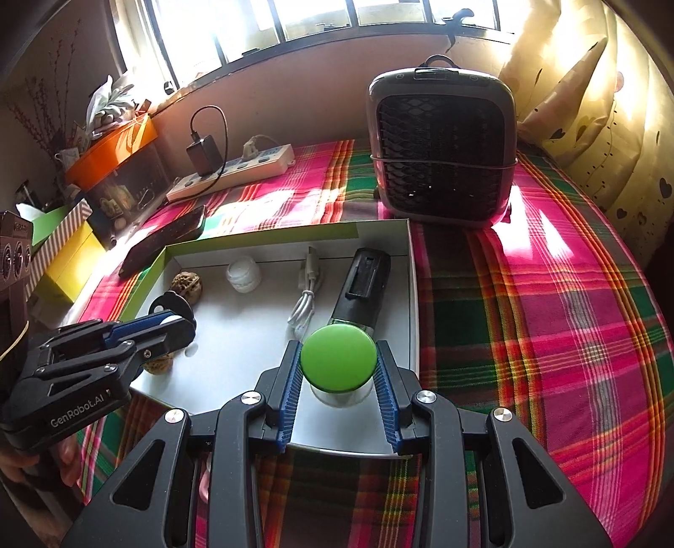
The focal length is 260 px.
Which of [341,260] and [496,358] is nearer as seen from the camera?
[496,358]

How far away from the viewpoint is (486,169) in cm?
14.8

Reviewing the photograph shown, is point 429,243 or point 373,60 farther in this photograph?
point 373,60

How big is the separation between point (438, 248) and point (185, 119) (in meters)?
0.605

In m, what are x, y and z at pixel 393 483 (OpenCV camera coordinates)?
(0.029, 0.100, 0.099)

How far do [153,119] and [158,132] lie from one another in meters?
0.041

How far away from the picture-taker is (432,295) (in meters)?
0.168

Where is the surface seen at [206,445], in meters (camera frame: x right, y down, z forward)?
(-0.040, 0.051, 0.063)

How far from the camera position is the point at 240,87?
0.388m

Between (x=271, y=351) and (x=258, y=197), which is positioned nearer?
(x=271, y=351)

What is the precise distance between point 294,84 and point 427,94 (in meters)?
0.379

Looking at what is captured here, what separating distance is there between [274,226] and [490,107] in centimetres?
22.1

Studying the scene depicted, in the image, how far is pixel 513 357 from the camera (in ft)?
0.409

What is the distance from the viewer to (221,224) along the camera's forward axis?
0.294m

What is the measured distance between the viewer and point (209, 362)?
0.549 feet

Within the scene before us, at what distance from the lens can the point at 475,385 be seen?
0.399 feet

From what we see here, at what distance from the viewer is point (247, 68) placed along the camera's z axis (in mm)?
359

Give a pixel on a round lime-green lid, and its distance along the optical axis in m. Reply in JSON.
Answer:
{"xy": [338, 358], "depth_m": 0.104}
